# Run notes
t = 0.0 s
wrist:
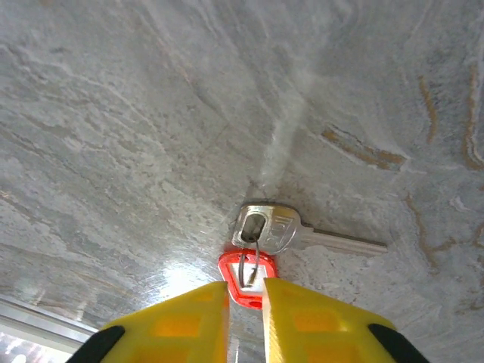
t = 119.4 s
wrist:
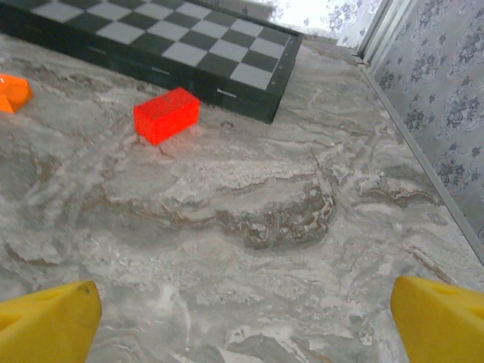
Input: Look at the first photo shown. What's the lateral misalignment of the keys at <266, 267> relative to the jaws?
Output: To line the gripper up with the keys at <266, 267>, it needs to move 0.8 centimeters to the right.
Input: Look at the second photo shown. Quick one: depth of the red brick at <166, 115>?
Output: The camera sees the red brick at <166, 115> at a depth of 27.7 centimeters.
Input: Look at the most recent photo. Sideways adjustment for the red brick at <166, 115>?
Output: Relative to the jaws, the side-to-side position of the red brick at <166, 115> is 7.2 centimeters to the left.
